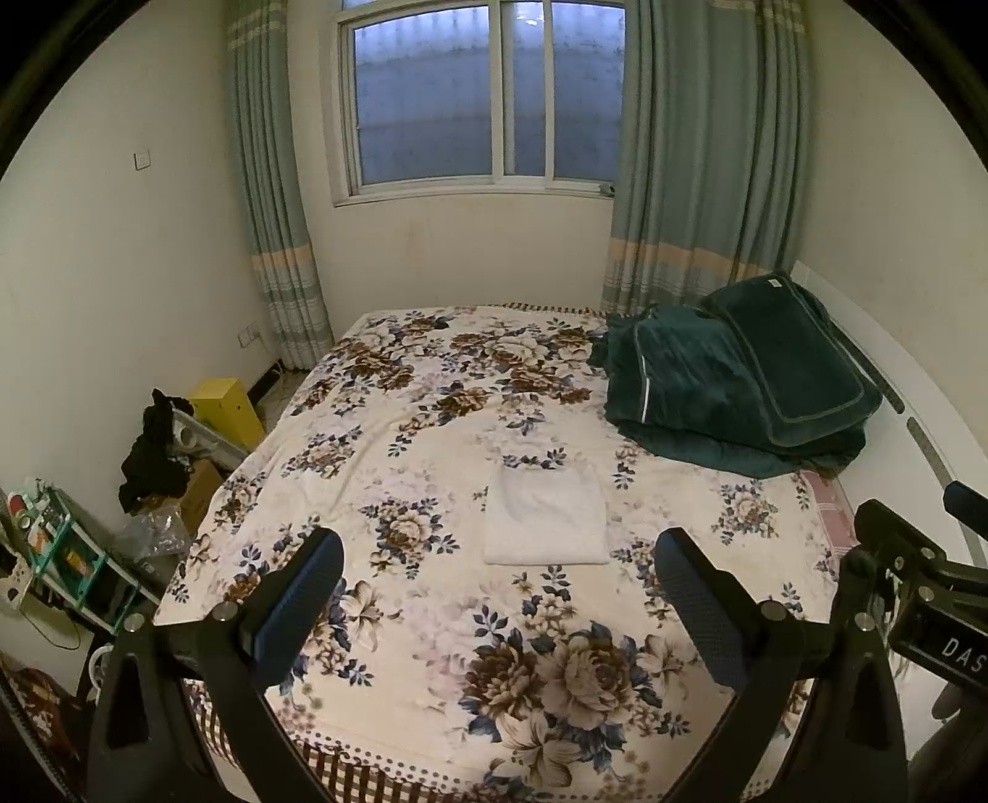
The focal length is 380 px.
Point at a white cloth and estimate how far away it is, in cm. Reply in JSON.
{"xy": [545, 517], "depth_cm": 79.0}
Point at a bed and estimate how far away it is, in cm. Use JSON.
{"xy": [431, 710], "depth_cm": 49.1}
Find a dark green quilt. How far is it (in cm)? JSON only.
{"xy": [734, 383], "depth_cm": 83.9}
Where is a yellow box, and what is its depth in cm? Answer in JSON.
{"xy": [226, 410], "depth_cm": 140.0}
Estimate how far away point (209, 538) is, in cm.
73.3
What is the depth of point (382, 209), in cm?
150.0
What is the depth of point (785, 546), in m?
0.68
